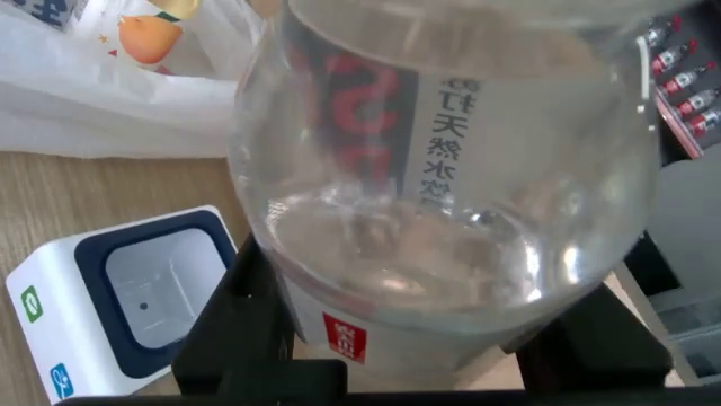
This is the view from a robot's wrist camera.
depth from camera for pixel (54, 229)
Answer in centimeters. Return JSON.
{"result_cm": 24.5}
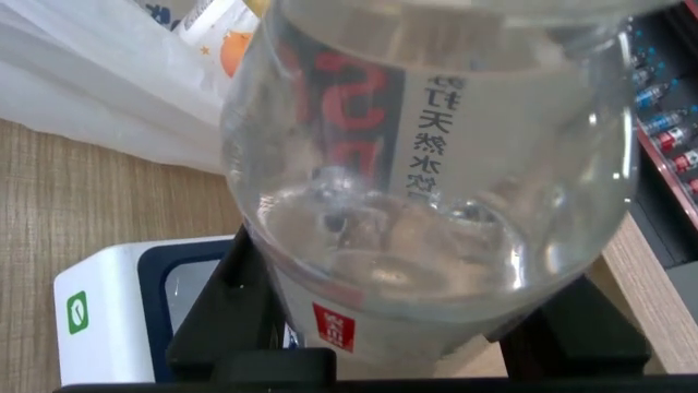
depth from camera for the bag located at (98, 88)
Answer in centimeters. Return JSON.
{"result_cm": 21.1}
